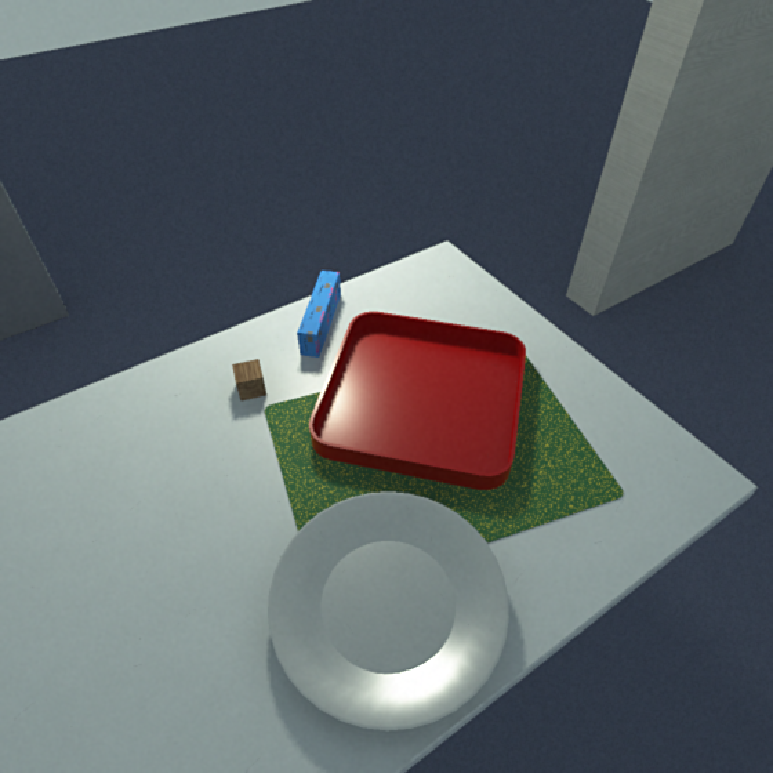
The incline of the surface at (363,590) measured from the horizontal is 0°.
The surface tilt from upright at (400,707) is 67°.
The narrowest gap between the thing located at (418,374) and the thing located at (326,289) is 3.2cm.
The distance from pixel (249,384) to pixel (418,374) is 22.8cm.
